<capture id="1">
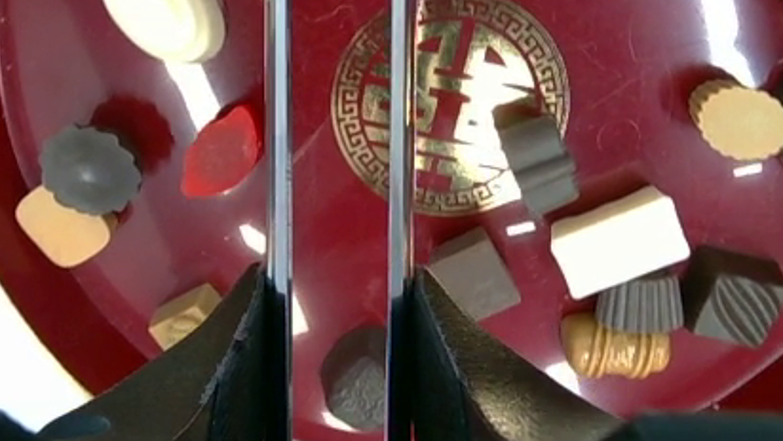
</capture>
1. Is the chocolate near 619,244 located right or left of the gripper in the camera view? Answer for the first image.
right
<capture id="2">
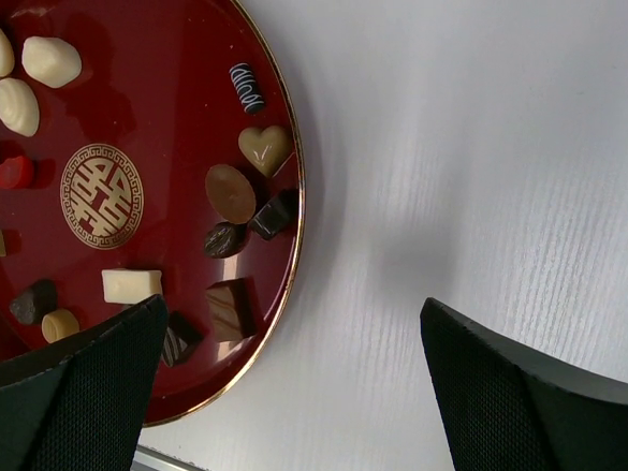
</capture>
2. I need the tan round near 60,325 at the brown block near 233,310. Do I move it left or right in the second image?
right
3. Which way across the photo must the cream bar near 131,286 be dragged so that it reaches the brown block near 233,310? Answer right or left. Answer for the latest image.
right
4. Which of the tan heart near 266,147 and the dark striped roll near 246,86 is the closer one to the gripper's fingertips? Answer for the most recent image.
tan heart
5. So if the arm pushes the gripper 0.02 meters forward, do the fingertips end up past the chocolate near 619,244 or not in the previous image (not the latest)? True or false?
false
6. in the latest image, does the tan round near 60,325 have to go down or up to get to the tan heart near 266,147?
up
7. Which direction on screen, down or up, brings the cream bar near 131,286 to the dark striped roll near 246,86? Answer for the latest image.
up
